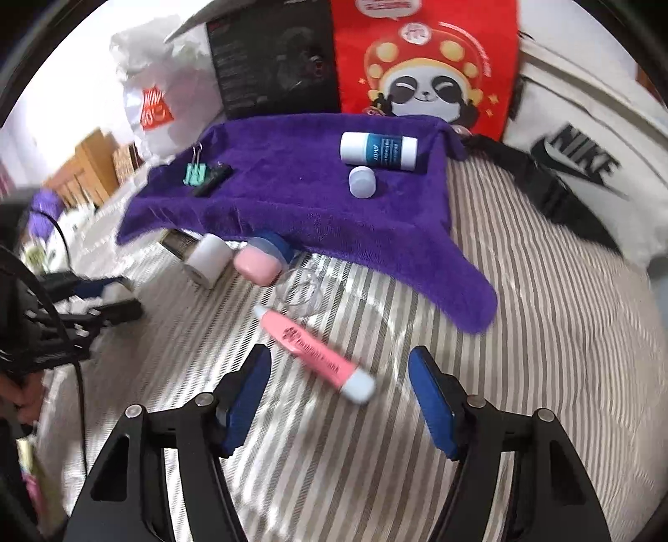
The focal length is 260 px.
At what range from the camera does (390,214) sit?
0.198 m

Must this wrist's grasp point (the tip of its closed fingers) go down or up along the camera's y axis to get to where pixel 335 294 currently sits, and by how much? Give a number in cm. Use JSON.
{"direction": "up", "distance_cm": 3.0}

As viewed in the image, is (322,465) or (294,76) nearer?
(322,465)

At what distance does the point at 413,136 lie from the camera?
0.254 meters

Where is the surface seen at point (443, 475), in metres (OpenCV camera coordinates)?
(0.052, 0.096, 0.095)

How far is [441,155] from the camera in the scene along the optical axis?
0.666 feet

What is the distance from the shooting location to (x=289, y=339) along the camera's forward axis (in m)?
0.137

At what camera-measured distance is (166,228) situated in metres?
0.229

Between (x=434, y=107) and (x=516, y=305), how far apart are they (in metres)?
0.259

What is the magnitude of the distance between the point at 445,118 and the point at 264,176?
0.238 metres

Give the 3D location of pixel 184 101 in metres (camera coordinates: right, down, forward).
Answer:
(-0.253, -0.298, 0.281)

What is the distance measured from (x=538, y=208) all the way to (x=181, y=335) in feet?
1.139

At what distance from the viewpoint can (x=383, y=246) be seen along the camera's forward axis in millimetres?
153

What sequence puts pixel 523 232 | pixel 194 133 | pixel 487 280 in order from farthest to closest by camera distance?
pixel 194 133 > pixel 523 232 > pixel 487 280

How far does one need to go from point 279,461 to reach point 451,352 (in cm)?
11.2

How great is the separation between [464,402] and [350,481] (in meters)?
0.072

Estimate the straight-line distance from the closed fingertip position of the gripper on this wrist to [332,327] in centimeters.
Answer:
2.5

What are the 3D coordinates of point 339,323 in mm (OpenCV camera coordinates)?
(0, 24, 153)

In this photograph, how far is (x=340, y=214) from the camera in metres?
0.154

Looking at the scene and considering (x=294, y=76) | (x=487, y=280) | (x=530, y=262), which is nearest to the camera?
(x=487, y=280)

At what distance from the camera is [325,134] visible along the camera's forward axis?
11.39 inches

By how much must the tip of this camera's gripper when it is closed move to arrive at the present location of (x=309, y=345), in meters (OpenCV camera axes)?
(-0.017, -0.003, 0.005)

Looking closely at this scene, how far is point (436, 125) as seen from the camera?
0.772ft

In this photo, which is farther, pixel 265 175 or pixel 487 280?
pixel 265 175

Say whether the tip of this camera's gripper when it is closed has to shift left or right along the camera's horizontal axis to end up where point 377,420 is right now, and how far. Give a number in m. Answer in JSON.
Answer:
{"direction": "right", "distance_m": 0.018}

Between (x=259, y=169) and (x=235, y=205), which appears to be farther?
(x=259, y=169)

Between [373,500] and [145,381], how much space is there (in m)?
0.162
